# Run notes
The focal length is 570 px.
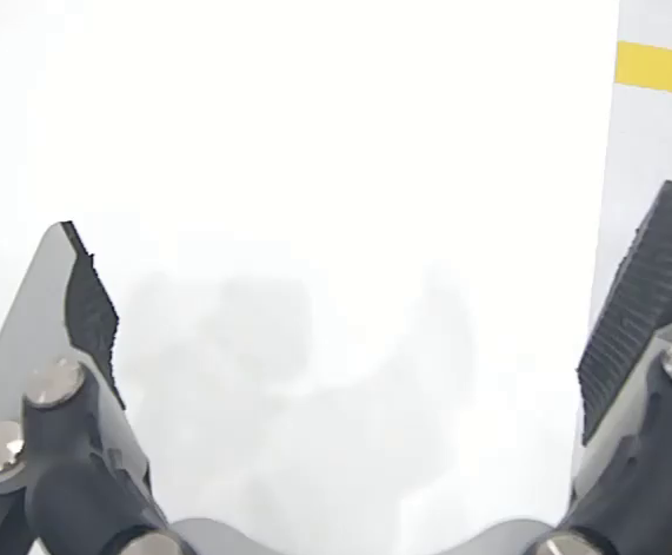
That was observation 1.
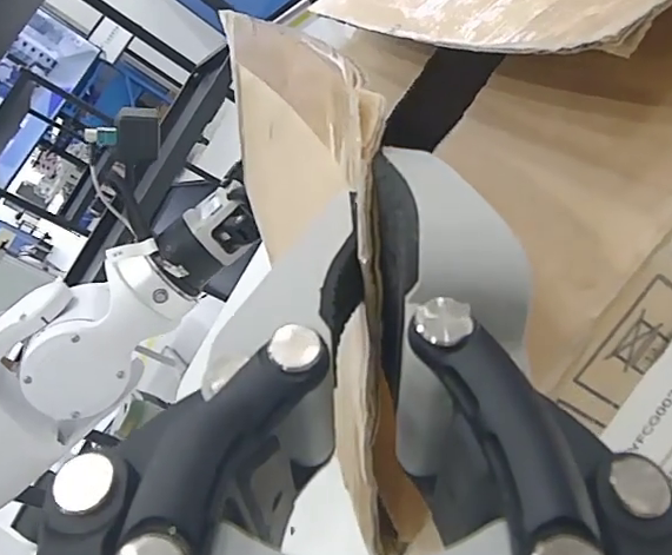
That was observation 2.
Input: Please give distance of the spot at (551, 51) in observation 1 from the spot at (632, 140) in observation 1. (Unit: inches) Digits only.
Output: 27.9
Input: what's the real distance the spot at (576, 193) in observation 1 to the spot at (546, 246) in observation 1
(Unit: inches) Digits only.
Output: 1.2
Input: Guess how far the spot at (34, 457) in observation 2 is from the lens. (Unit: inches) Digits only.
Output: 18.4
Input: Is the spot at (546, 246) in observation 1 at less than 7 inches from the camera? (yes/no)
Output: no
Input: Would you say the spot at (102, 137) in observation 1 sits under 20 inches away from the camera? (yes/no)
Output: yes
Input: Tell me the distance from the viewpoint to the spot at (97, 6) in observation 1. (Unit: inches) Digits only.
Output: 10.3
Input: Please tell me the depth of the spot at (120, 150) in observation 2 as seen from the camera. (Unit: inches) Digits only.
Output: 17.0
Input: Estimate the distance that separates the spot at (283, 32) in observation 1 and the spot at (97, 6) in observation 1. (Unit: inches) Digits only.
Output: 3.5
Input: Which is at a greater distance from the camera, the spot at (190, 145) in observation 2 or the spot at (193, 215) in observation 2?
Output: spot at (190, 145) in observation 2
